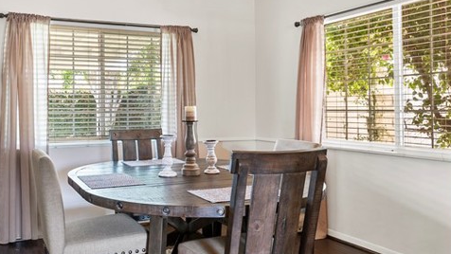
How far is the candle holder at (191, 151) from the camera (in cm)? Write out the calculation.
Edges: (191, 120), (191, 176)
Actual span ≈ 36.1 cm
Apparent span = 176 - 120 = 56 px
Focal length ≈ 430 px
Depth = focal length × actual span / apparent span = 430 × 36.1 / 56 = 277.2 cm
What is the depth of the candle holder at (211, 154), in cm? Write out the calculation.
Edges: (211, 139), (211, 174)
Actual span ≈ 23.7 cm
Apparent span = 174 - 139 = 35 px
Depth = focal length × actual span / apparent span = 430 × 23.7 / 35 = 291.2 cm
